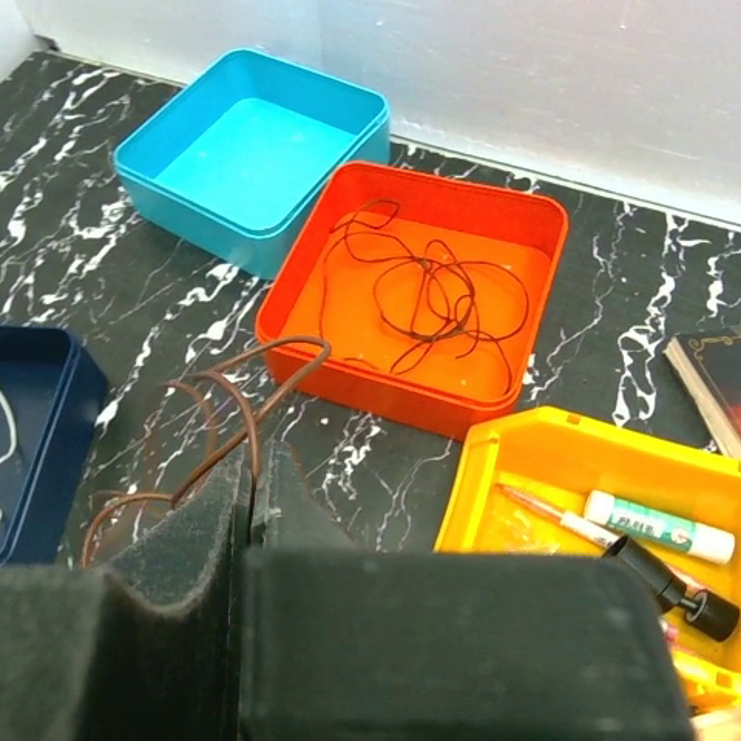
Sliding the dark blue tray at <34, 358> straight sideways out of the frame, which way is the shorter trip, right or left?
left

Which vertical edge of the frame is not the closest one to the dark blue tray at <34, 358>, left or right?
right

